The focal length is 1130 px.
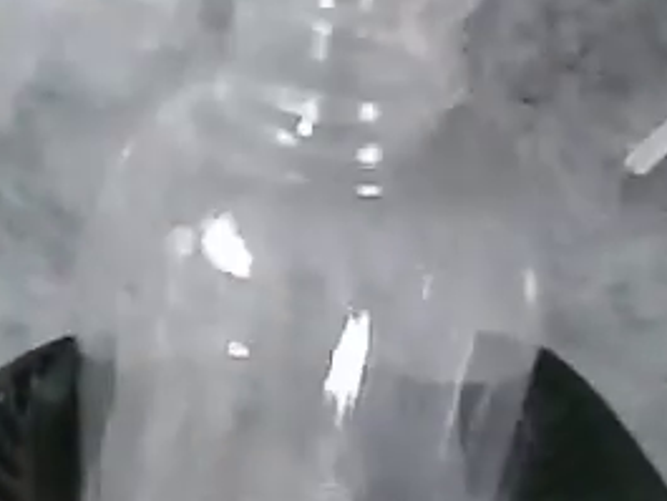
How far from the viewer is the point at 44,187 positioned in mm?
149

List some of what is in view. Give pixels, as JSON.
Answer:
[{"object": "uncapped bottle", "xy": [348, 89]}]

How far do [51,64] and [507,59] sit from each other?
5.7 centimetres

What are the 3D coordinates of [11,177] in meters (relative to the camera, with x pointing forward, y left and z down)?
(0.149, 0.043, -0.010)

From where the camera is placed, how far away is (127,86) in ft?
0.469

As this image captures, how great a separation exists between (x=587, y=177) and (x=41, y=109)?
7.1 centimetres

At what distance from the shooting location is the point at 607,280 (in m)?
0.156

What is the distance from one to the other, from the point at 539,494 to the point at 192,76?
0.067m

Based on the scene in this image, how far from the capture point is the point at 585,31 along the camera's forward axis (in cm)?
14.0

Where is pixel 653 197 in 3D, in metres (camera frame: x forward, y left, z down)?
(0.151, -0.042, -0.007)

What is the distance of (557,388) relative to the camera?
0.422 ft

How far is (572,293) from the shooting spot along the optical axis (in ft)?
0.516

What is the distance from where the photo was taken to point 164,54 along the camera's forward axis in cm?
14.1

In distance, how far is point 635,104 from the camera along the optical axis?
14.5 cm
